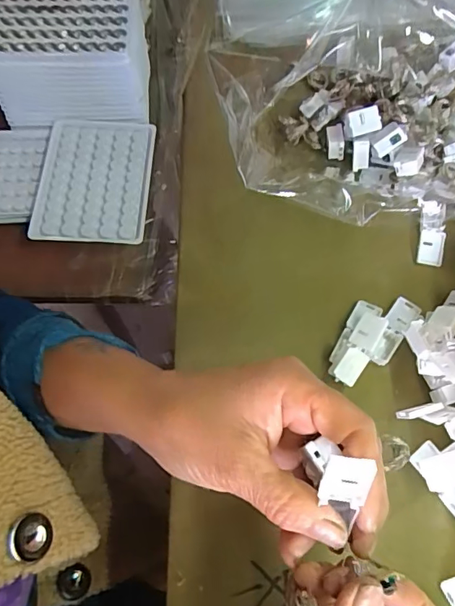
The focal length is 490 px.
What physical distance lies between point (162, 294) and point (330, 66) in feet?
0.890

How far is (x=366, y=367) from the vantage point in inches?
13.48

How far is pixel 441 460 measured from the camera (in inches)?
11.94

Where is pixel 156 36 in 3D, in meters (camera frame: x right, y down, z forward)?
(-0.074, -0.285, 0.524)

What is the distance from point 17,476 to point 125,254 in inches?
8.42

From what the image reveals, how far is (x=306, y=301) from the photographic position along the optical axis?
367 millimetres

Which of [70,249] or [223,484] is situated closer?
[223,484]

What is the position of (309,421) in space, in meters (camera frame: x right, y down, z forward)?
(0.038, 0.054, 0.221)

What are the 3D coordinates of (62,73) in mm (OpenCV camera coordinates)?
(-140, -196, 425)

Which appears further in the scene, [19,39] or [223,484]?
[19,39]

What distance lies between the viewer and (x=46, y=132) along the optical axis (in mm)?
468

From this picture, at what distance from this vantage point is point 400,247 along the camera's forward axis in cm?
37.8

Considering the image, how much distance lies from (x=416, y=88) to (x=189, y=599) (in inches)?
16.69

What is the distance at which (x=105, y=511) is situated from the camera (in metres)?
0.411

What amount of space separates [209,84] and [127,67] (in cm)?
7.2

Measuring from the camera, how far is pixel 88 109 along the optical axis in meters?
0.451

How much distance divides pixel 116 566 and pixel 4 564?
0.551 feet

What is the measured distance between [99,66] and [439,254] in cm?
32.4

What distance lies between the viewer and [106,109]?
0.452 m

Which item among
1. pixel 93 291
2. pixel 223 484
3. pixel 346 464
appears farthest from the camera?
pixel 93 291

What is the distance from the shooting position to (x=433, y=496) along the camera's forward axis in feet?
1.003

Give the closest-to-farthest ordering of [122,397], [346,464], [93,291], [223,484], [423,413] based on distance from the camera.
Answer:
[346,464] < [223,484] < [122,397] < [423,413] < [93,291]
